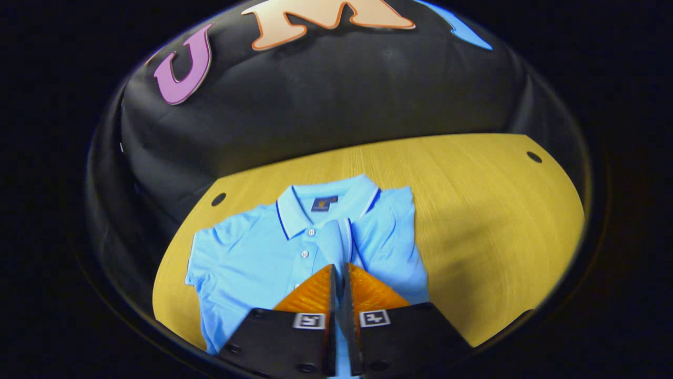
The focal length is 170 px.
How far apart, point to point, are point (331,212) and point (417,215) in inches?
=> 4.5 in
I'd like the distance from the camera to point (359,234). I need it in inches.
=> 7.4 in
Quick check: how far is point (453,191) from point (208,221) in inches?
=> 19.0 in
